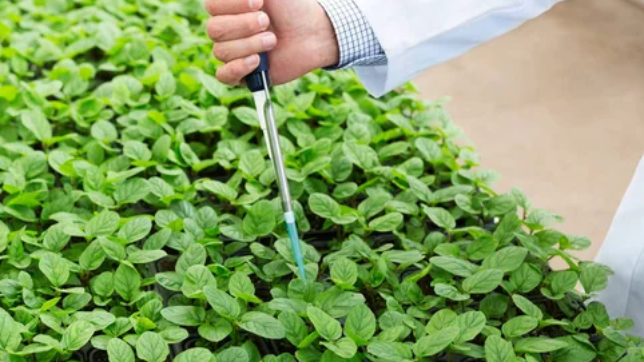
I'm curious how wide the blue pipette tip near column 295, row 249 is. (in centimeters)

That'd be about 0.7 centimeters.

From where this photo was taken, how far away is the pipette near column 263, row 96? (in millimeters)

Depth: 1056 millimeters.

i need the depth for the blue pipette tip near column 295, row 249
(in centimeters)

The camera is 103.5 centimeters from the blue pipette tip near column 295, row 249.

